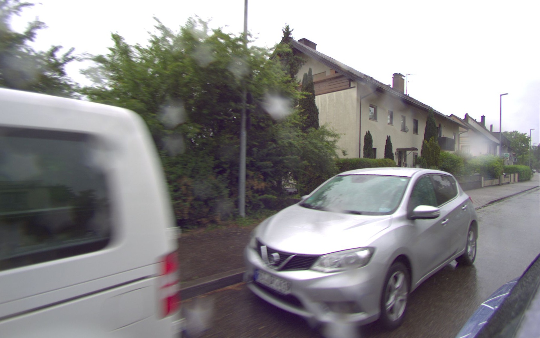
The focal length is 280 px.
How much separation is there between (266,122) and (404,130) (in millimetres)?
18468

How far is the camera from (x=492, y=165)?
25.5 m

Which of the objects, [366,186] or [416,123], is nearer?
[366,186]

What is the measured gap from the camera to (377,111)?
1960cm

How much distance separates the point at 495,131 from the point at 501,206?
60593mm

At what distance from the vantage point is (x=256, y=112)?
7751mm

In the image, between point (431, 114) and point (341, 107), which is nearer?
point (341, 107)

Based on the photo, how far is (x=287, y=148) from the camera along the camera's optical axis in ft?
27.2

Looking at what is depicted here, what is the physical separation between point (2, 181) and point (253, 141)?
641 cm

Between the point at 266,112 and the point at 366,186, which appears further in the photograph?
the point at 266,112

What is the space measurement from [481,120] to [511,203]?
5877 centimetres

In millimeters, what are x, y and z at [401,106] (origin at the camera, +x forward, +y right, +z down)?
(22338, 10828, -4600)

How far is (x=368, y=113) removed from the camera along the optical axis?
60.6 feet

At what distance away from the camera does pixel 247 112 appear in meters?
7.99

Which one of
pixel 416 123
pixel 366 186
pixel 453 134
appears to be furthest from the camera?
pixel 453 134

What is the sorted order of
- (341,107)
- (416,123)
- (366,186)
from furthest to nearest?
(416,123) → (341,107) → (366,186)

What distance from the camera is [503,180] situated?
89.3 ft

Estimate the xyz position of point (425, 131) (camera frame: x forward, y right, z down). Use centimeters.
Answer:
(2601, 1478, -308)

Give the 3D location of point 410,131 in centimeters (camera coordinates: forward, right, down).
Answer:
(2373, 1226, -281)

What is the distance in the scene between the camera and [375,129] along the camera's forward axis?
19.2m

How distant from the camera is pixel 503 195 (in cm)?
1602

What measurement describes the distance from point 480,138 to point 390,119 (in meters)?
36.2

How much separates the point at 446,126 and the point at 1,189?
36.9 metres
